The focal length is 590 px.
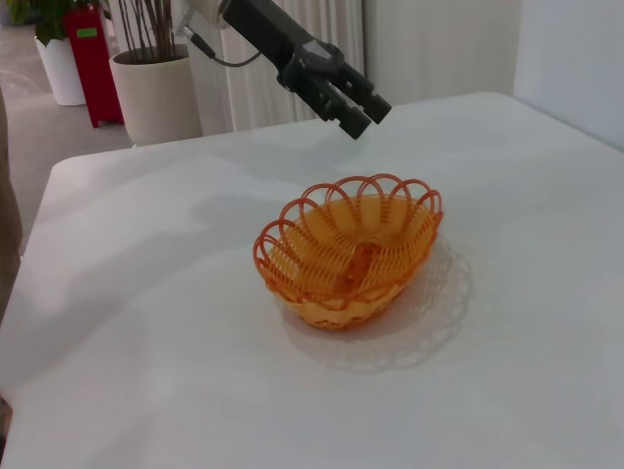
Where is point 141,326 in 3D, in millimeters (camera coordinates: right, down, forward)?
(-118, 64, 416)

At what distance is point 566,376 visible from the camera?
1.123 feet

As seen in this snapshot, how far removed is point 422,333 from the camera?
0.385m

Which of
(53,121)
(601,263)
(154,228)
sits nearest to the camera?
(601,263)

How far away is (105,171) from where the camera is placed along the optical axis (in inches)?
26.49

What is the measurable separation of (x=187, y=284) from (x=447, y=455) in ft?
0.782

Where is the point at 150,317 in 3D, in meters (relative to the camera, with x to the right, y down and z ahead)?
(-0.114, 0.059, 0.425)

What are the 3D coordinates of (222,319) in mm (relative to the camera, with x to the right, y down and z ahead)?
(-62, 59, 416)

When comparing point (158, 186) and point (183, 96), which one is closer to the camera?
point (158, 186)

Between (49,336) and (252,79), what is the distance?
1452 millimetres

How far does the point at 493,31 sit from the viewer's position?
113.6 cm

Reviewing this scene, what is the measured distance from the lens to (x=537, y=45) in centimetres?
73.3

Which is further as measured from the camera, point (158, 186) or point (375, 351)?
point (158, 186)

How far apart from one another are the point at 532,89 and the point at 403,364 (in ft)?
1.725

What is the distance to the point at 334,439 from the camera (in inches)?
12.46

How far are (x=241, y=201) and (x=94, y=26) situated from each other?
209.9 cm

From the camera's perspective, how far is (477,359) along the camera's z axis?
360 millimetres

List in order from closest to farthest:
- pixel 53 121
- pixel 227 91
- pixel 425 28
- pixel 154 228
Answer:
pixel 154 228 → pixel 425 28 → pixel 227 91 → pixel 53 121

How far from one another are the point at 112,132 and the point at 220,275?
7.137ft

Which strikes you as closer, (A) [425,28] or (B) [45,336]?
(B) [45,336]

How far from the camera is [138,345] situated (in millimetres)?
399

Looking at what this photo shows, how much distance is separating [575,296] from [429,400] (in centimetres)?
14.3

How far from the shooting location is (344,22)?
172.5cm
